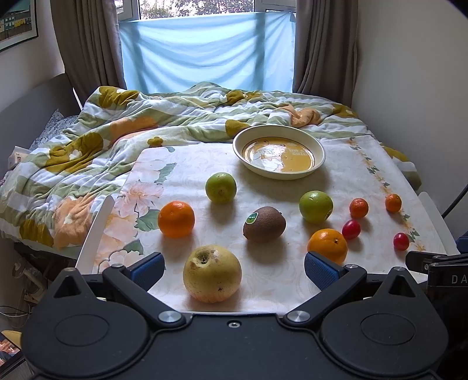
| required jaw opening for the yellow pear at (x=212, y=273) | 67 millimeters. |
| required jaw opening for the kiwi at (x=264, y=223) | 58 millimeters. |
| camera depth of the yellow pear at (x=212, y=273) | 223 millimeters. |
